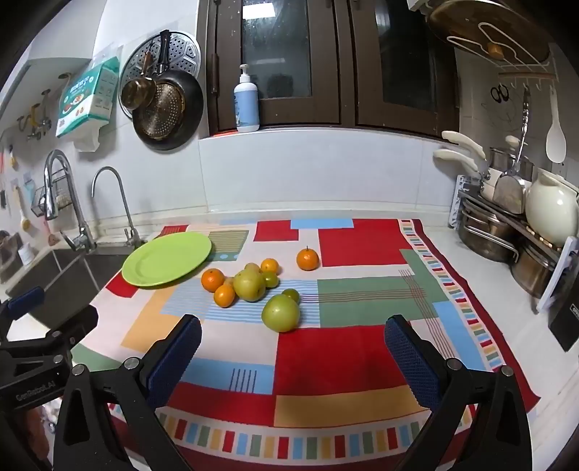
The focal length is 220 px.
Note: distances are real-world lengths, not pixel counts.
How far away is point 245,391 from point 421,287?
325mm

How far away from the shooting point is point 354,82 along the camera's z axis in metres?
0.465

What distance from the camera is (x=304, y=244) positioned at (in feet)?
1.612

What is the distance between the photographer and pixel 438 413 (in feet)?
0.132

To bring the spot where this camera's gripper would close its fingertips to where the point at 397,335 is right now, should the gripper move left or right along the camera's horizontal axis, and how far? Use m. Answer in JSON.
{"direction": "right", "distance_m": 0.047}

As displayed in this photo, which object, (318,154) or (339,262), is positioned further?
(318,154)

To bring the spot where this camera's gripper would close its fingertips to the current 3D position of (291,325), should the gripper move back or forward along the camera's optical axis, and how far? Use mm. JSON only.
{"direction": "forward", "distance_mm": 141}

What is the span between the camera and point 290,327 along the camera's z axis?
0.890 feet

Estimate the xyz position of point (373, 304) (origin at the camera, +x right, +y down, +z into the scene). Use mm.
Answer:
(125, 84, 322)

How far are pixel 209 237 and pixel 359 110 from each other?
1.715ft

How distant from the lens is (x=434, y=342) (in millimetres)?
241

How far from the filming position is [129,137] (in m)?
0.469

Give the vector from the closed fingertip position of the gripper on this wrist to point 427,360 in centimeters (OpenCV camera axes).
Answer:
(4.9, 0.5, -6.5)

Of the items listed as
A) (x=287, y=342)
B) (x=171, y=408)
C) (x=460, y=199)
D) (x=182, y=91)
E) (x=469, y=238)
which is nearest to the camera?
(x=171, y=408)

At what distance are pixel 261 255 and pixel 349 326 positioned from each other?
0.793ft

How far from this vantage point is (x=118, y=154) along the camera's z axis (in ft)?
1.616

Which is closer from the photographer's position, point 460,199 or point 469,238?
point 469,238

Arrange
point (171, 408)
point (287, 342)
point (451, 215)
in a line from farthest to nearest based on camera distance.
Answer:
point (451, 215)
point (287, 342)
point (171, 408)

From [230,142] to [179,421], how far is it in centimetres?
56.4

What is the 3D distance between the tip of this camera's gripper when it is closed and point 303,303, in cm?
20.8

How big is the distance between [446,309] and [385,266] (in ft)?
0.496

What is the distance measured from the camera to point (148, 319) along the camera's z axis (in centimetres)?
29.3

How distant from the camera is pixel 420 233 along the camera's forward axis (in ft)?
1.686

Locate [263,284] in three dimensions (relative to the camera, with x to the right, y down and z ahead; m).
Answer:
(-0.044, 0.054, 0.332)

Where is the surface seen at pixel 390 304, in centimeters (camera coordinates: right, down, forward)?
(15.2, 8.6, 31.7)

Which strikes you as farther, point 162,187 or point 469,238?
point 162,187

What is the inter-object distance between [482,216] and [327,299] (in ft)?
1.413
